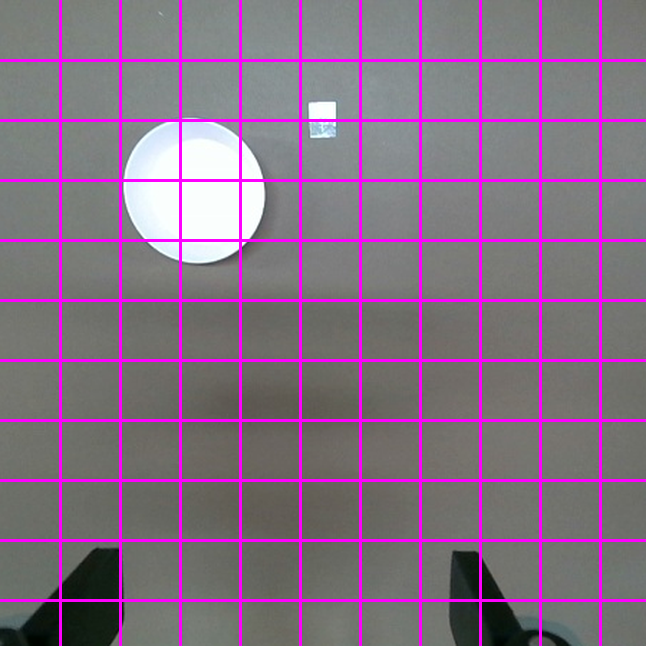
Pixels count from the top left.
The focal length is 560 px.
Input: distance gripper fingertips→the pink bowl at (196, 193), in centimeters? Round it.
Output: ~42 centimetres
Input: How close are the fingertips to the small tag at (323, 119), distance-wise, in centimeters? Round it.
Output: ~43 centimetres
